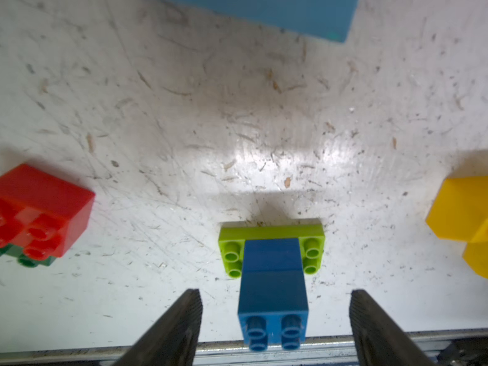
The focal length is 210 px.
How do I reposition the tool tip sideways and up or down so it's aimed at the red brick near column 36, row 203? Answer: Left 10.6 centimeters / up 3.9 centimeters
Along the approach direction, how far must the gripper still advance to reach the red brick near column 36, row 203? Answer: Approx. 1.6 centimeters
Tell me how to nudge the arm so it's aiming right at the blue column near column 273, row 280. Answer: Left 0.1 centimeters / up 0.4 centimeters
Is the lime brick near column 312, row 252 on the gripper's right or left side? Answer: Right
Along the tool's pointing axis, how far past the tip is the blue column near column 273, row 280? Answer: Approx. 0.7 centimeters
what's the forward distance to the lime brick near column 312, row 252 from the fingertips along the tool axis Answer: Approx. 3.2 centimeters
